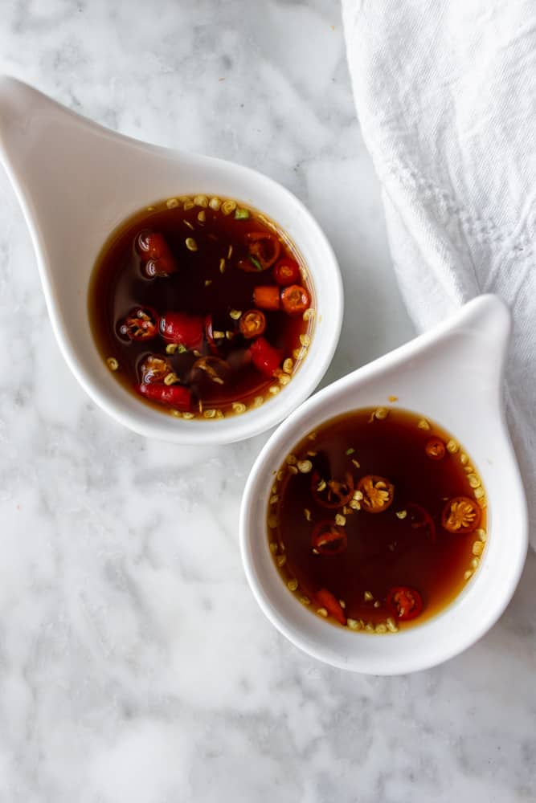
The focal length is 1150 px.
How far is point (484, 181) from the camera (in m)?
0.285
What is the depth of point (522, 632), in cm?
30.5
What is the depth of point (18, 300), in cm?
31.1
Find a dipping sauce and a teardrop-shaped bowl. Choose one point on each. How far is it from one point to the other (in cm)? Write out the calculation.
Dipping sauce: pixel (202, 307), depth ≈ 30.1 cm
Teardrop-shaped bowl: pixel (462, 411), depth ≈ 27.6 cm
Gap in the image plane ≈ 7.0 cm
Depth gap = 30.1 - 27.6 = 2.5 cm
Straight-line distance = √(gap in the image plane² + depth gap²) = √(7.0² + 2.5²) = 7.4 cm
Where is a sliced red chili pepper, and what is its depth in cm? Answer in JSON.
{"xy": [167, 395], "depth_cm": 29.7}
